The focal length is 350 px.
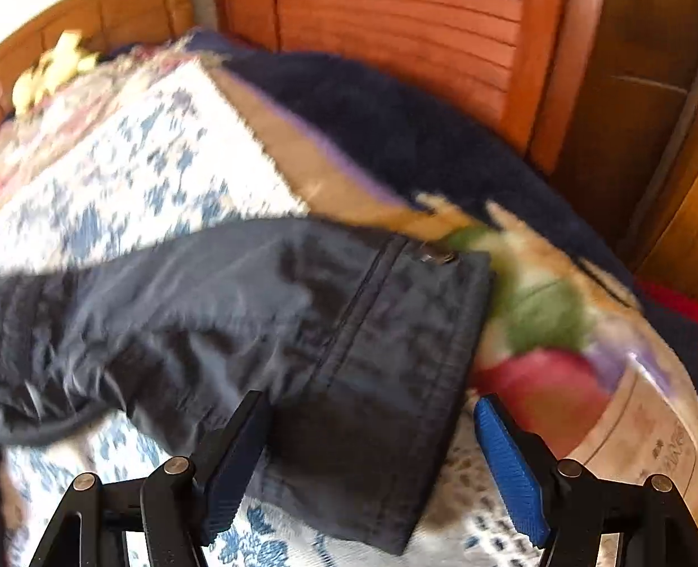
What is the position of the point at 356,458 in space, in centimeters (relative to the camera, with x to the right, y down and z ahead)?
(0.2, 5.8, 10.6)

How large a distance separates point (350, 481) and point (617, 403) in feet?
0.371

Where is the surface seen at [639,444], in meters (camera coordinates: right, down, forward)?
(0.117, 0.064, 0.092)

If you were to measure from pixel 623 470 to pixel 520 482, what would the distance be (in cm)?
7.2

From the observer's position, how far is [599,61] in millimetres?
178

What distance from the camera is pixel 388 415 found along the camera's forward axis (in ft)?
0.380

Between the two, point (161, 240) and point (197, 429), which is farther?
point (161, 240)

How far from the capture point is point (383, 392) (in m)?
0.122

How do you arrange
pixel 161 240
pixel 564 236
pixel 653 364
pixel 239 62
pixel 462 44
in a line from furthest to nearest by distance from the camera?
pixel 239 62
pixel 462 44
pixel 161 240
pixel 564 236
pixel 653 364

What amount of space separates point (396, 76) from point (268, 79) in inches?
6.35

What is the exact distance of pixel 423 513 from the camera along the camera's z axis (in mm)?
97

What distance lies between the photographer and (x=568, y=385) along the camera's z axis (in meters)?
0.118

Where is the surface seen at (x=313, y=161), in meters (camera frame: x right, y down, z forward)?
(-0.027, -0.092, 0.248)

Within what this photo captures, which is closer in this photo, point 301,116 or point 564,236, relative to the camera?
point 564,236

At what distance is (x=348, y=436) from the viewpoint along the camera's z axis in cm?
11.2

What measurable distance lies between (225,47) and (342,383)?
3.301ft

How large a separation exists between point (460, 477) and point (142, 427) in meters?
0.137

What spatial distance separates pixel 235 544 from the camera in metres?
0.101

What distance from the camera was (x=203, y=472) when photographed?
6.9 centimetres

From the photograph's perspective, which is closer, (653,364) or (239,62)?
(653,364)

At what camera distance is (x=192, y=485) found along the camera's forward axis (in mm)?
66

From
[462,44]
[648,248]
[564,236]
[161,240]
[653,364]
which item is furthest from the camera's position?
[648,248]

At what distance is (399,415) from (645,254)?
789 mm
